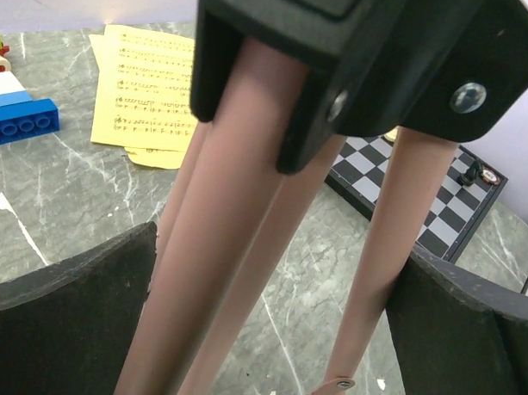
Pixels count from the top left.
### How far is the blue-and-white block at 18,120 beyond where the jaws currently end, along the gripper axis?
About 214 millimetres along the axis.

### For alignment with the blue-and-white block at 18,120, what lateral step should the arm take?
Approximately 267 millimetres to the left.

